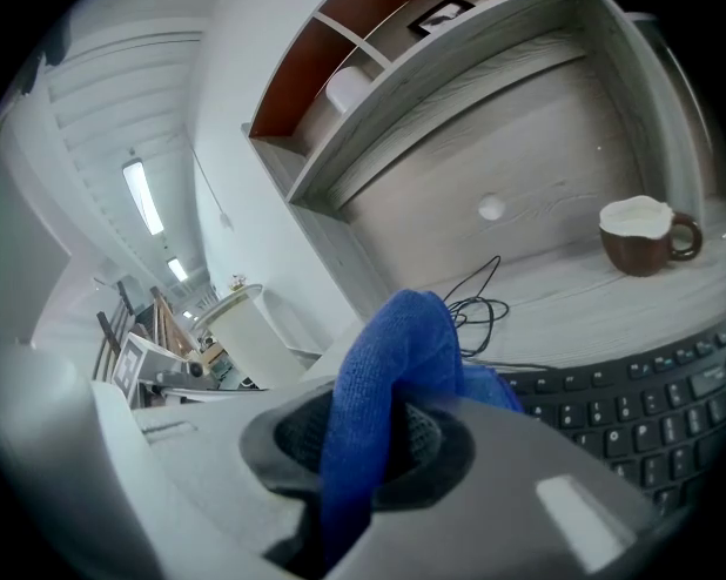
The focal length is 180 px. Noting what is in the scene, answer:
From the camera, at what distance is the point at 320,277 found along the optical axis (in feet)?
2.527

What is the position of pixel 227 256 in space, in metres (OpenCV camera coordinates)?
(-1.403, -0.346, 1.550)

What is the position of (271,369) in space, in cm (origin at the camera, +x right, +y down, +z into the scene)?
(-52.9, 46.3, 91.4)

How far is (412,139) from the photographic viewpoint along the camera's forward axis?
0.832ft

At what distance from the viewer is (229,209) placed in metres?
0.994

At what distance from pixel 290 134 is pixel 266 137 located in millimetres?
77

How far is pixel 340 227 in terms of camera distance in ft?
1.411

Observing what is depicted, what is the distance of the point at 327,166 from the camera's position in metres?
0.293

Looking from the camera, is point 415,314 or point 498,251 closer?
point 415,314

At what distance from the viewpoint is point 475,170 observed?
244mm

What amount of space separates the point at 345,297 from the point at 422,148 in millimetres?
342

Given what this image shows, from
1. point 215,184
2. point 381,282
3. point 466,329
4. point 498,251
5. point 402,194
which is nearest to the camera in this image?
point 466,329

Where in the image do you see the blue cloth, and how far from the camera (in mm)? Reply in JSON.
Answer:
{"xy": [390, 355], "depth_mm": 82}

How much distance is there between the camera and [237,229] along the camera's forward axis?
1068mm

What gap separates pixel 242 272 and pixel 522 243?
6.202ft

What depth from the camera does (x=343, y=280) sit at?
0.397 m

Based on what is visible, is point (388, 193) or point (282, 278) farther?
point (282, 278)

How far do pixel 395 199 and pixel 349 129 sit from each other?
0.563ft
